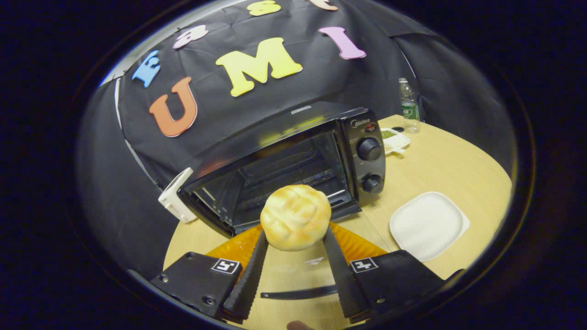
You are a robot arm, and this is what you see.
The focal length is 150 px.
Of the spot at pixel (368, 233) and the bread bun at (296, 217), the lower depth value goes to the bread bun at (296, 217).
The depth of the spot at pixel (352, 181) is 0.223 m.
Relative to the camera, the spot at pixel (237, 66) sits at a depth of 0.490 m.
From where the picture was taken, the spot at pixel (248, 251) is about 0.085 m away.
